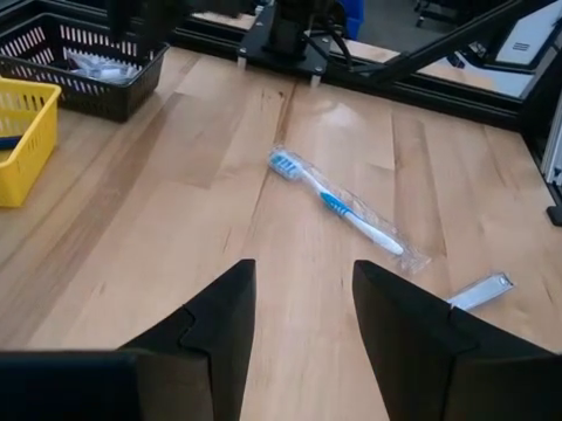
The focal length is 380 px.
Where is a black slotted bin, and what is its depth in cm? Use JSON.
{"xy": [33, 46], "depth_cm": 42.1}
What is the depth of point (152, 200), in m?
0.338
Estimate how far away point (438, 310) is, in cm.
7.3
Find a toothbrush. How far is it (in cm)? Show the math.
Pixel: (283, 163)
Edges: (272, 154), (403, 253)
Apparent size = sqrt((403 - 272)**2 + (253 - 154)**2) = 164 px
Real size ~ 16.0 cm
Distance = focal length * real size / apparent size = 380 * 16.0 / 164 = 37.1 cm
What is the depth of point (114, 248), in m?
0.296
